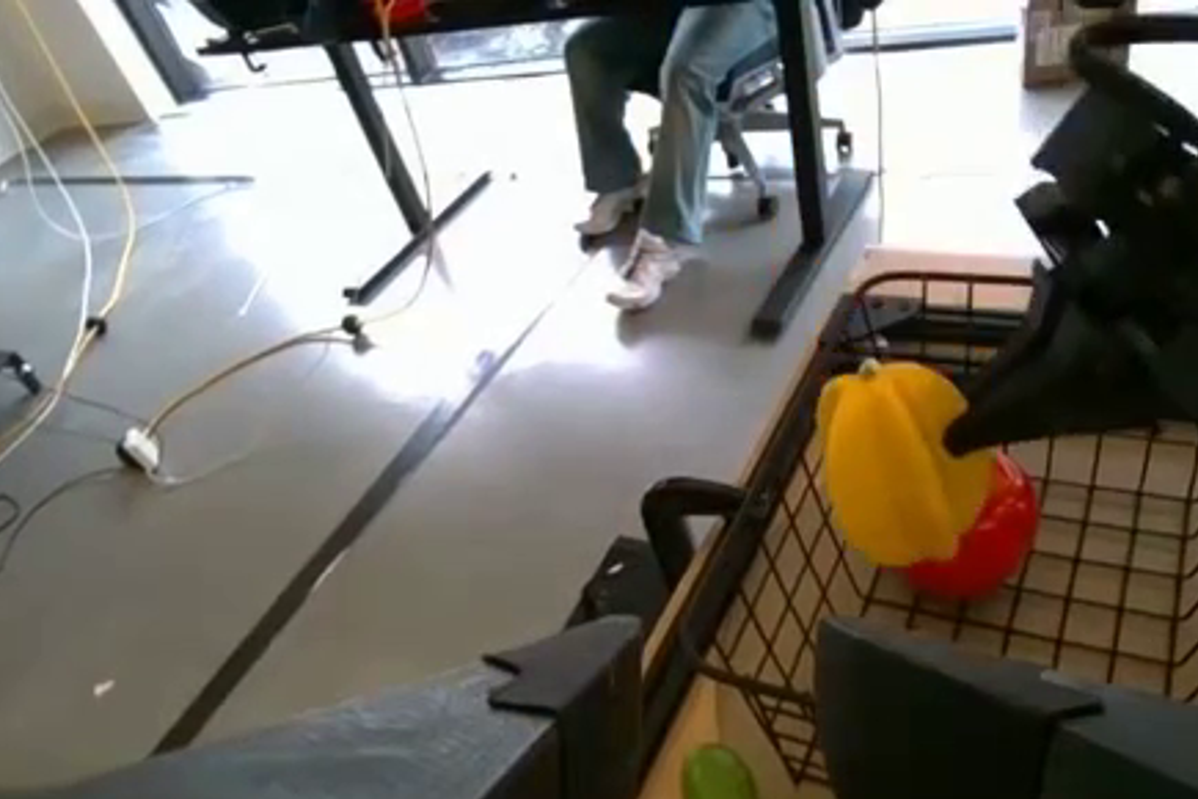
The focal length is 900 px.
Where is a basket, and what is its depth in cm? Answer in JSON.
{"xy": [1160, 602], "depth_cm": 46.7}
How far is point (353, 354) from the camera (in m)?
2.54
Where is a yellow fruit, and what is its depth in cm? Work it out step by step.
Pixel: (904, 491)
Opposite edges: (897, 364), (920, 561)
Size in pixels = √((920 − 897)² + (561 − 364)²) = 198 px
True size ≈ 9.3 cm
Depth = focal length × true size / size in pixels = 900 × 9.3 / 198 = 42.3 cm
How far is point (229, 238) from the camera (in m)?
3.35
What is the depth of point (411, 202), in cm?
288.6
